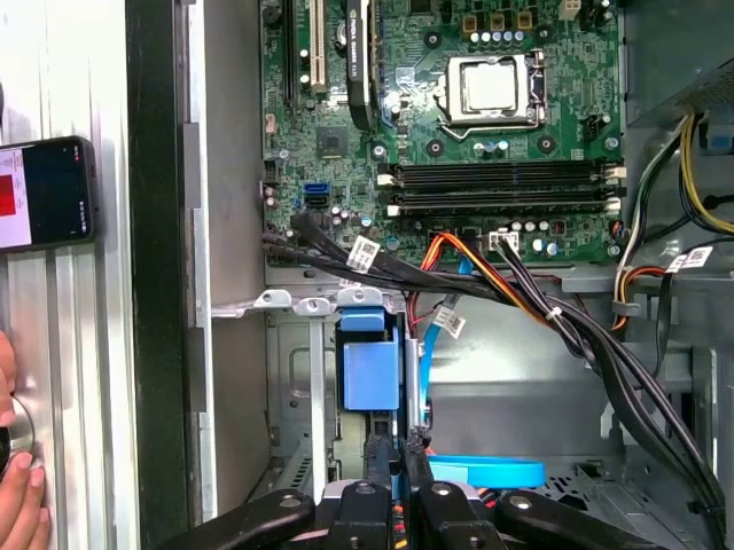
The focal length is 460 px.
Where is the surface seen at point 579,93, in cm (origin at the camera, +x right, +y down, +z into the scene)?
(14.5, -12.8, 30.5)

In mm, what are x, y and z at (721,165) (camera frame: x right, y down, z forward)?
(245, -80, 309)

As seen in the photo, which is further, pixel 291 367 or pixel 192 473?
pixel 291 367

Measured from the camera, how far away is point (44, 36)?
346 millimetres

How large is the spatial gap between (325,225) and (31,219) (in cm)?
22.7

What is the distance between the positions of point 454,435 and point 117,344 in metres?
0.265

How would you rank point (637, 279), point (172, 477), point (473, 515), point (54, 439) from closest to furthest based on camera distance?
1. point (473, 515)
2. point (172, 477)
3. point (637, 279)
4. point (54, 439)

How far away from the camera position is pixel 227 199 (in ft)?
0.839

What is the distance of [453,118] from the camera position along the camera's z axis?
306 mm

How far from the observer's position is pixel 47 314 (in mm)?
351

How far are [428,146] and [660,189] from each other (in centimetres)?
16.2

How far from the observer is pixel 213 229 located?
0.235 metres

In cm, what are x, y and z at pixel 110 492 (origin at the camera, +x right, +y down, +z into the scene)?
(-19.9, 16.4, 35.0)

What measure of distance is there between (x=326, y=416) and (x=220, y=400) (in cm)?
7.8

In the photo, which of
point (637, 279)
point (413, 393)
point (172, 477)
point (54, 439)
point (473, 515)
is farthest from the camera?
point (54, 439)

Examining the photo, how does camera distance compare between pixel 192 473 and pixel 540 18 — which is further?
pixel 540 18

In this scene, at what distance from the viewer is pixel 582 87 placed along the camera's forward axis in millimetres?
305

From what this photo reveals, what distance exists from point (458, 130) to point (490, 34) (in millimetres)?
68

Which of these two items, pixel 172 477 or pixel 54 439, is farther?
pixel 54 439

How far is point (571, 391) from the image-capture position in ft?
1.068

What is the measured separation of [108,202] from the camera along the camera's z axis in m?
0.343

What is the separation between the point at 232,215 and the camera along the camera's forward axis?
26.1cm

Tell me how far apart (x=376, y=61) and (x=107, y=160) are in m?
0.222
